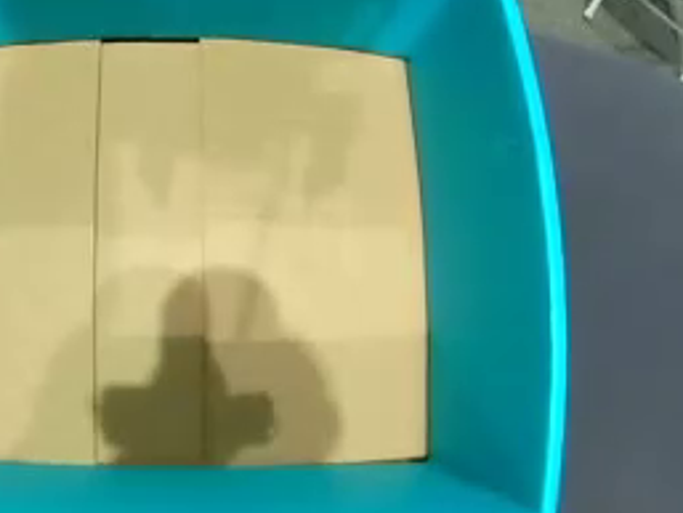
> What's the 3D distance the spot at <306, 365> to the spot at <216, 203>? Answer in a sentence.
distance from the spot at <306, 365> to the spot at <216, 203> is roughly 0.114 m
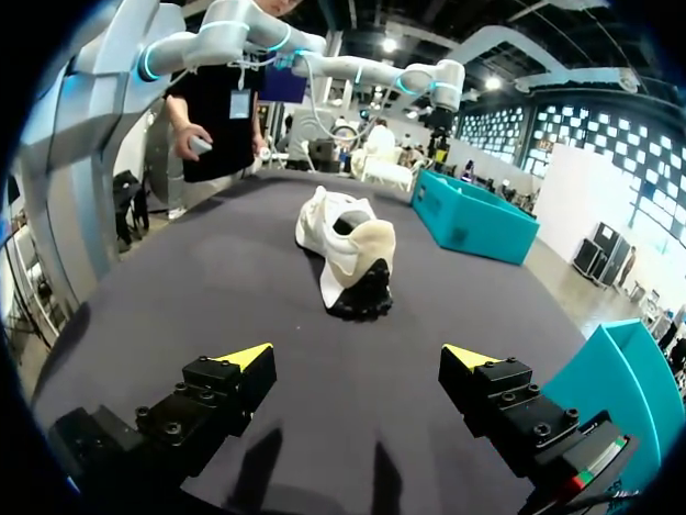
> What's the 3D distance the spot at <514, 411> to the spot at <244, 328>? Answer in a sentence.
distance from the spot at <514, 411> to the spot at <244, 328> is roughly 0.259 m
